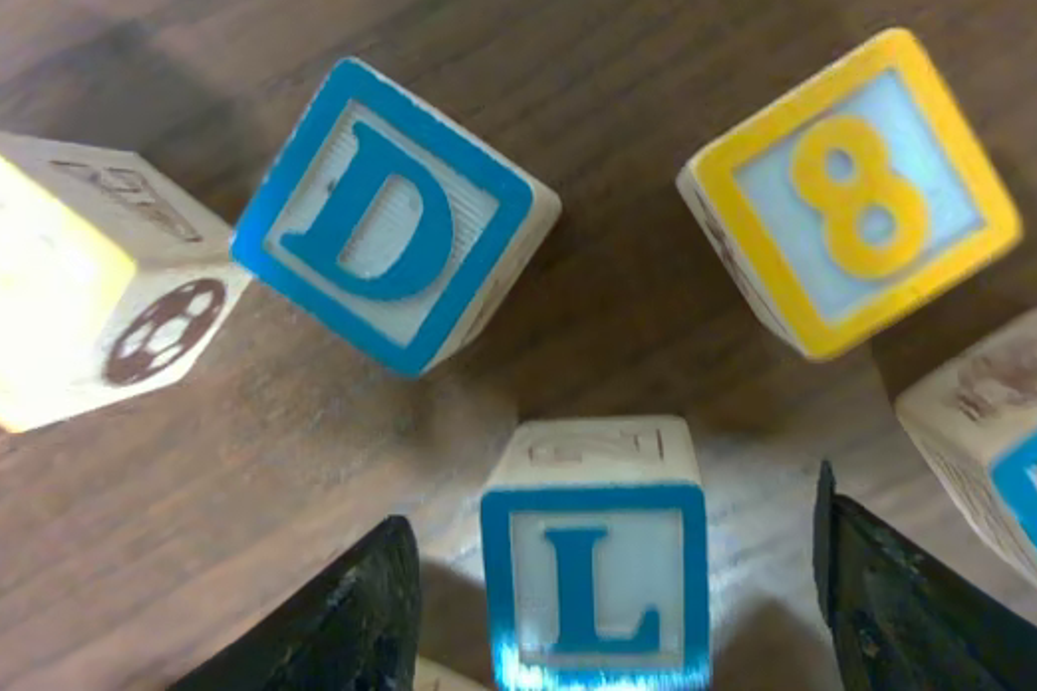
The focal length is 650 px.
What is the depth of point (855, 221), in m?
0.078
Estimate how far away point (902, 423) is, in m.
0.112
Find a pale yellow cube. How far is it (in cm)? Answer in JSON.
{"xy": [64, 284], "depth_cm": 8.5}
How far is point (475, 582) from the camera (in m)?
0.121
